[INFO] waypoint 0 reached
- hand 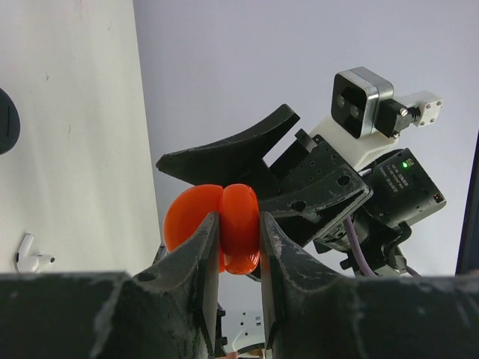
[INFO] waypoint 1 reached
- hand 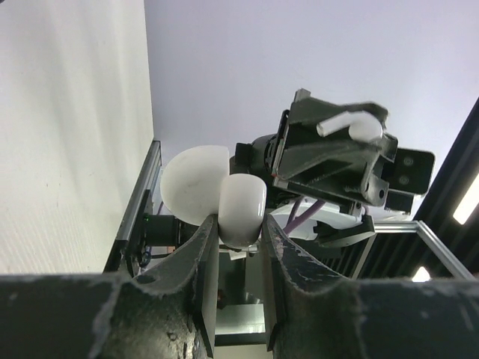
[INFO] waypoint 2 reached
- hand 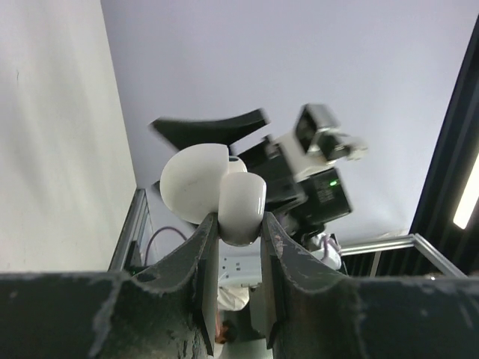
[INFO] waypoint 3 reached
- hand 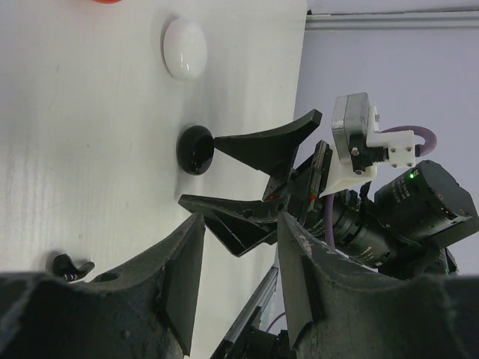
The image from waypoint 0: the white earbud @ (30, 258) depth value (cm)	23.3
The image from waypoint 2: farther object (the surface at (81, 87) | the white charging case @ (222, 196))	surface at (81, 87)
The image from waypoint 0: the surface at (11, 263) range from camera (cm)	21.8
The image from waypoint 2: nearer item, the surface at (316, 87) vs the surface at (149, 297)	surface at (149, 297)
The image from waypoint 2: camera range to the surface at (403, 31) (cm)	72.2
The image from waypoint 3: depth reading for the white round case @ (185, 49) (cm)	23.1
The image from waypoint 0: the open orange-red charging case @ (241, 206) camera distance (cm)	14.1
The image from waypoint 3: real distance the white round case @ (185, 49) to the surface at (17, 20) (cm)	11.8
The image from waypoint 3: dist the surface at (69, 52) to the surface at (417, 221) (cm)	27.3
